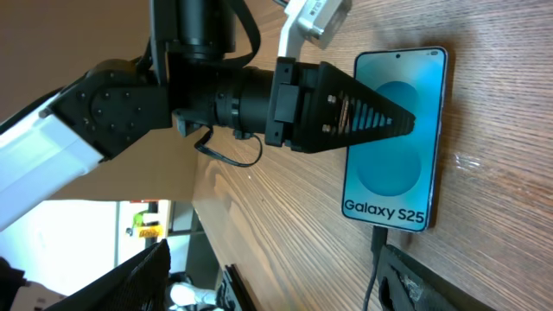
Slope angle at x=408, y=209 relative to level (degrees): 20 degrees
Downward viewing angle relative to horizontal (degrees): 30 degrees
